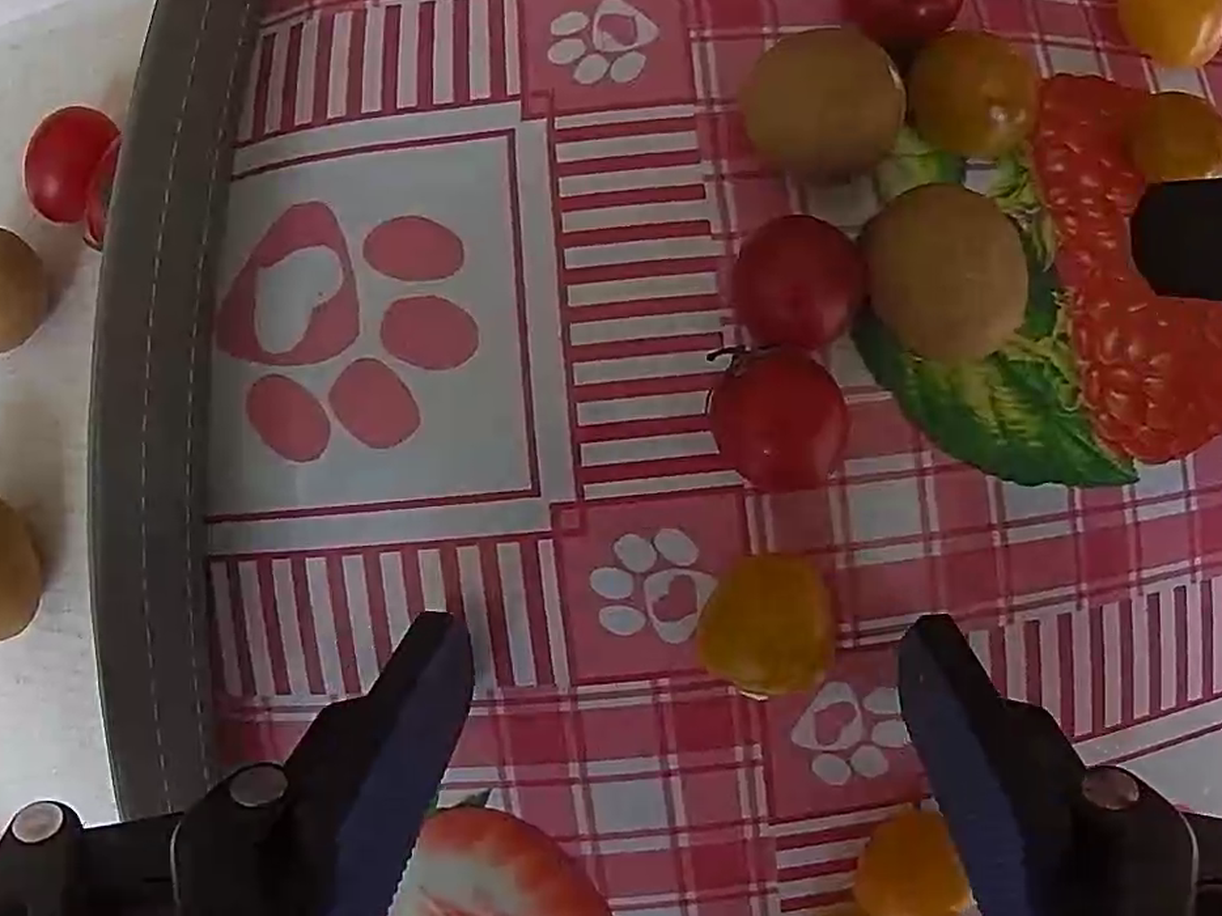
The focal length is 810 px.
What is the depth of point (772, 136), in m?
0.113
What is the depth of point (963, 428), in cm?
12.6
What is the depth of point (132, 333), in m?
0.094
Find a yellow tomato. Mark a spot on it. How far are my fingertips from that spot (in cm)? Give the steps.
Where the fingertips would meet: pixel (682, 627), depth ≈ 13.1 cm
Yellow tomato: pixel (766, 620), depth ≈ 10.8 cm
Forward = object depth - fingertip depth = 10.8 - 13.1 = -2.3 cm
Right of the fingertips ≈ 1.1 cm
Down from the fingertips ≈ -0.7 cm
Total distance = √(forward² + right² + down²) = √((-2.3)² + 1.1² + (-0.7)²) = 2.6 cm
